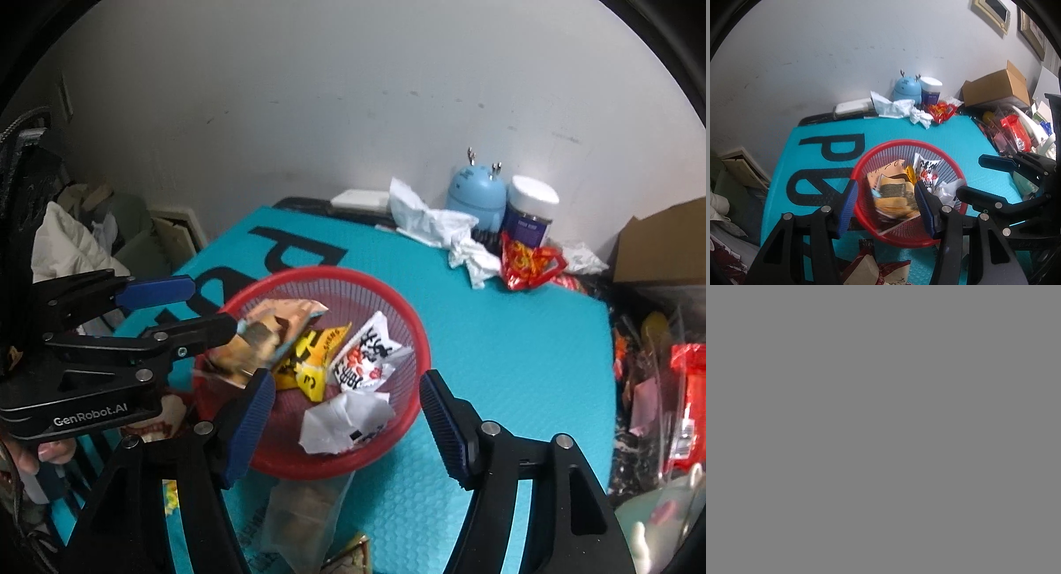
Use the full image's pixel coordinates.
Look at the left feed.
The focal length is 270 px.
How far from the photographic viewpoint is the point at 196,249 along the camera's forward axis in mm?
858

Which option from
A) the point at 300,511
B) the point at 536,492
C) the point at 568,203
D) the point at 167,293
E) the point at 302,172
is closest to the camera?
the point at 536,492

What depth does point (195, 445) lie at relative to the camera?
0.063 metres

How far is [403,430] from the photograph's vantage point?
146 mm

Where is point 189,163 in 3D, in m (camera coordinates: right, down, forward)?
(-0.437, -0.383, 0.588)

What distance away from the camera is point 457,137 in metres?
0.310

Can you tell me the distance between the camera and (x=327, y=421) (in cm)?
16.3

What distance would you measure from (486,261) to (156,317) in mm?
417

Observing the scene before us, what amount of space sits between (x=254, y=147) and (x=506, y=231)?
49.4 cm

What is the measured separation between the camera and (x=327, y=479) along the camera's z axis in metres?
0.145

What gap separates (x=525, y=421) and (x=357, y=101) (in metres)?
0.456

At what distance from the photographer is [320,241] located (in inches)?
14.60

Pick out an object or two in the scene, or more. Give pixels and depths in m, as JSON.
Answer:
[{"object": "crumpled white wrapper", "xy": [347, 424], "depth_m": 0.157}, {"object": "white-lidded jar", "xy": [530, 212], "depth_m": 0.274}, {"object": "blue round gadget", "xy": [476, 197], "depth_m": 0.294}, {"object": "red snack bag", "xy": [530, 263], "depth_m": 0.267}, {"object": "yellow packet", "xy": [310, 367], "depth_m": 0.198}]

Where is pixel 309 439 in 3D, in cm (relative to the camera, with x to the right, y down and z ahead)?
(-2.4, 8.6, 15.2)

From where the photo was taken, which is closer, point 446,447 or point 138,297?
point 446,447

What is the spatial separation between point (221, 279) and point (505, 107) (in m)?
0.449

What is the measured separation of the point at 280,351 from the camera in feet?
0.589

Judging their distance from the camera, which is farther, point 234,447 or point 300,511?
point 300,511
